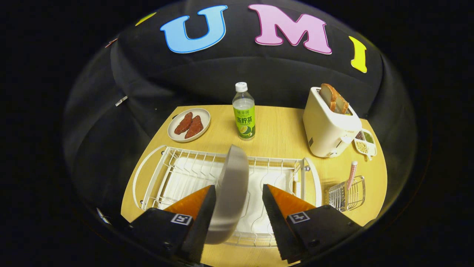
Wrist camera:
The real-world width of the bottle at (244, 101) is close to 5.5 centimeters.
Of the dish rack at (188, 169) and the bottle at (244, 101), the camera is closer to the bottle.
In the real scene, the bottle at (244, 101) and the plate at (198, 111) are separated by 32.4 centimeters, point to point.
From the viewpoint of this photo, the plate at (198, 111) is 54.2 centimeters away.
